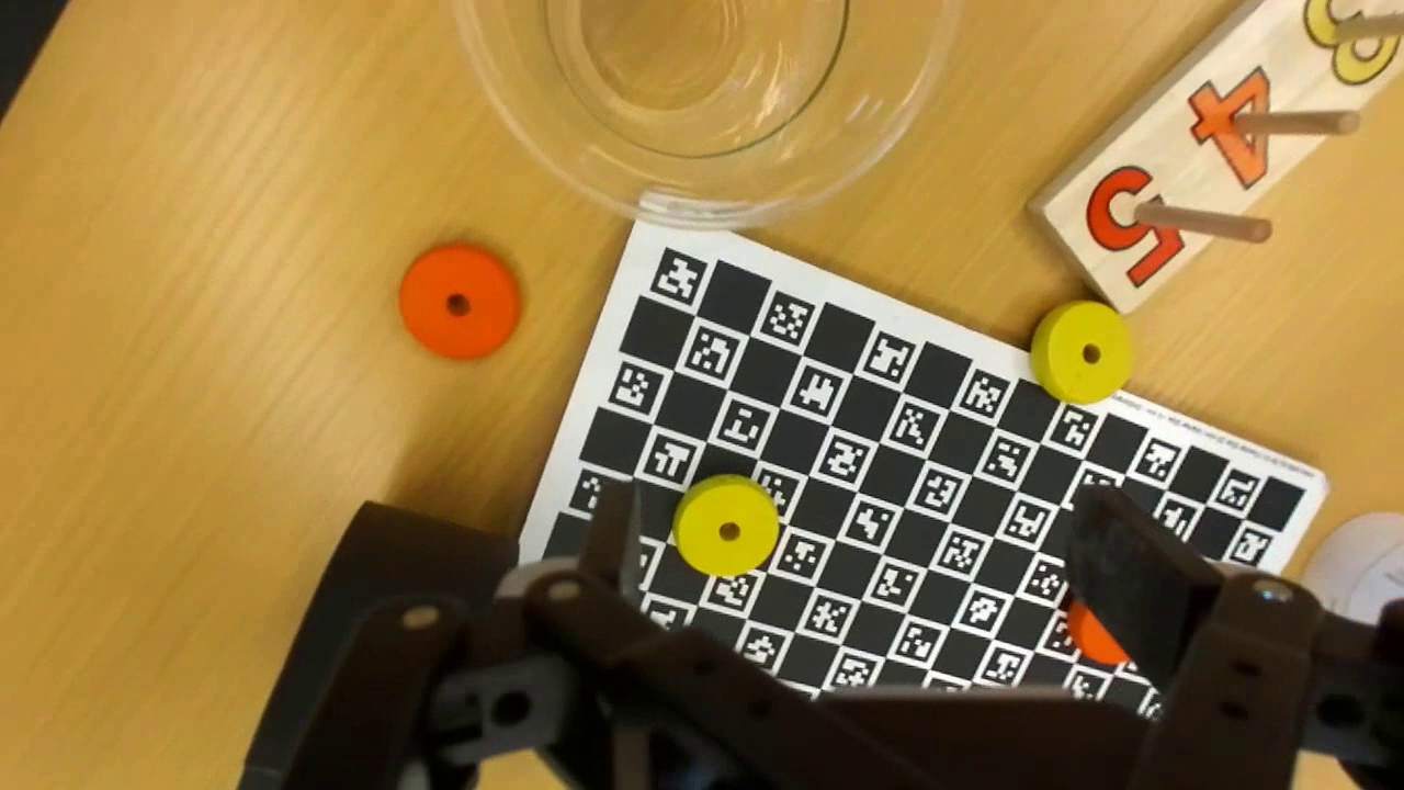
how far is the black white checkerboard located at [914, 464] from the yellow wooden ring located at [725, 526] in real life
distance from the yellow wooden ring located at [725, 526] to the black white checkerboard located at [914, 464] is roughly 7.3 cm
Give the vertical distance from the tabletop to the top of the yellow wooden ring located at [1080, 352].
The top of the yellow wooden ring located at [1080, 352] is 1.9 cm above the tabletop.
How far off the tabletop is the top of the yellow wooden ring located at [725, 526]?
The top of the yellow wooden ring located at [725, 526] is 2.4 cm above the tabletop.
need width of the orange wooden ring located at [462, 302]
From the image, the width of the orange wooden ring located at [462, 302] is estimated at 3.6 cm.
